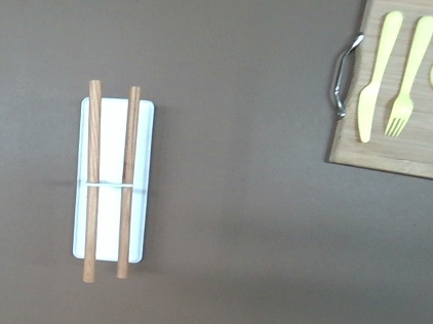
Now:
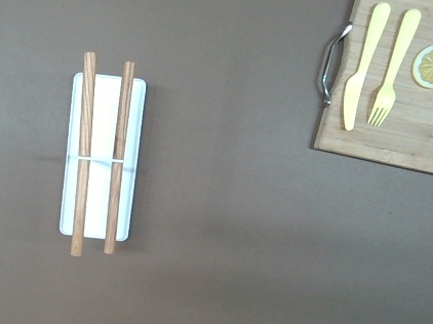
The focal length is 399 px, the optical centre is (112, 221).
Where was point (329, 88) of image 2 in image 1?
[343, 100]
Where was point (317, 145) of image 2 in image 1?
[332, 158]
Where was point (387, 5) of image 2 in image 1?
[399, 13]
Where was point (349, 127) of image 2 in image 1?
[365, 139]
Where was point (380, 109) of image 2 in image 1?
[397, 119]
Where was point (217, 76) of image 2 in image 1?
[225, 93]
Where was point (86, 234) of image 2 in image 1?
[99, 257]
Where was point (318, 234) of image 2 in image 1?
[338, 249]
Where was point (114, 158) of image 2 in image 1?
[123, 182]
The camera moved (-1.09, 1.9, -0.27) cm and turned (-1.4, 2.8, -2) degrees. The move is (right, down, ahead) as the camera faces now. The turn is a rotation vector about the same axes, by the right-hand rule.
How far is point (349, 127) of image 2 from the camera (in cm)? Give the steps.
Same point in image 1: (365, 139)
Lens distortion: small
Corrected for the turn = (365, 139) rotated by (1.4, -2.8, 2) degrees = (342, 140)
Parallax in y = 140 - 127 = 13 px
Pixels from centre = 140 - 221 = -81 px
Depth = (focal length · move down - pixels from centre · move ahead) / parallax = (399 · 1.9 - (-81) · (-0.27)) / 13 = (758.1 - 21.87) / 13 = 736.23 / 13 = 56.6 cm
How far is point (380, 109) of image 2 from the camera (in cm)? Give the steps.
Same point in image 1: (397, 119)
Lens distortion: small
Corrected for the turn = (397, 119) rotated by (1.4, -2.8, 2) degrees = (374, 122)
Parallax in y = 122 - 109 = 13 px
Pixels from centre = 122 - 221 = -99 px
Depth = (focal length · move down - pixels from centre · move ahead) / parallax = (399 · 1.9 - (-99) · (-0.27)) / 13 = (758.1 - 26.73) / 13 = 731.37 / 13 = 56.3 cm
